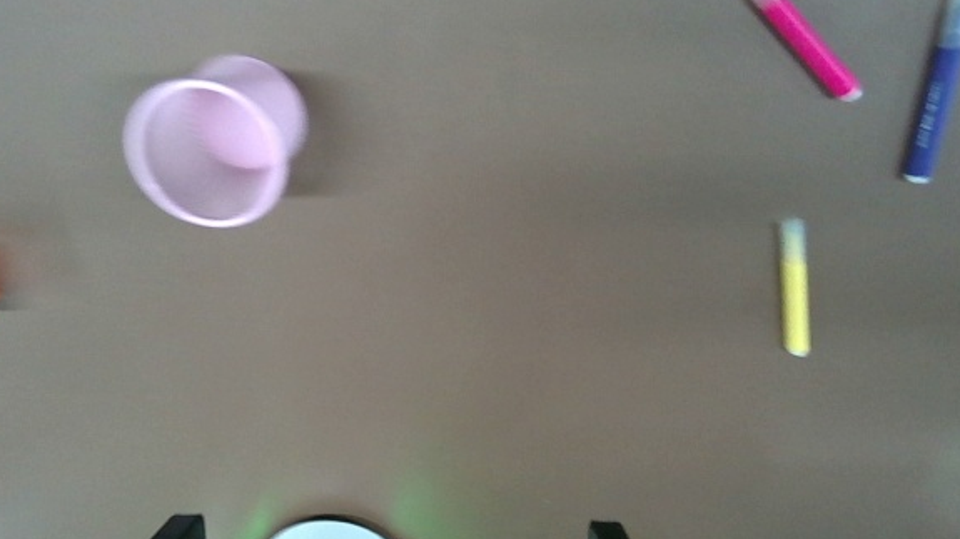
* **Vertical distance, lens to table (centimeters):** 47.6
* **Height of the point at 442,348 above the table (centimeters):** 0.0
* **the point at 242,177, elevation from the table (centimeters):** 2.1
